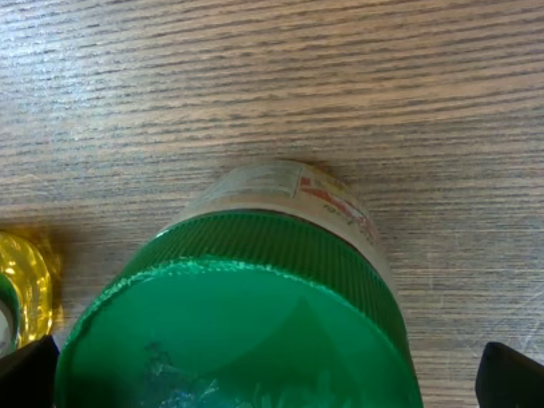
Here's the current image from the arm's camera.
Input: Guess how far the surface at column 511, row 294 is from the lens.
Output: 0.149m.
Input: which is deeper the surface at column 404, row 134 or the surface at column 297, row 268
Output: The surface at column 404, row 134.
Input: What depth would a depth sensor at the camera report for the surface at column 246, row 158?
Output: 0.148m.
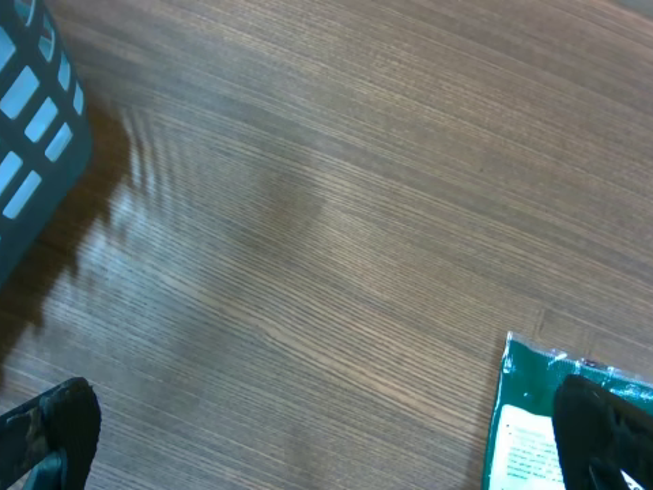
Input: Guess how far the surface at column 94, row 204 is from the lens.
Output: 0.280m.
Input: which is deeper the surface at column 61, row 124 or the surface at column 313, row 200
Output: The surface at column 313, row 200.
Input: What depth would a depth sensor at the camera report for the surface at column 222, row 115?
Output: 0.306m.
